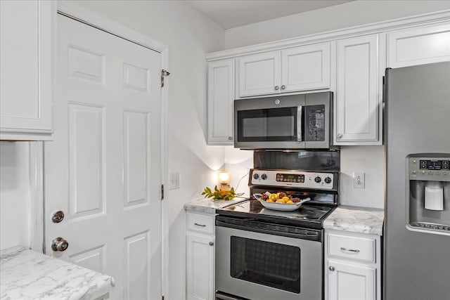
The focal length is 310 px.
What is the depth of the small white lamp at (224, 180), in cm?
294.1
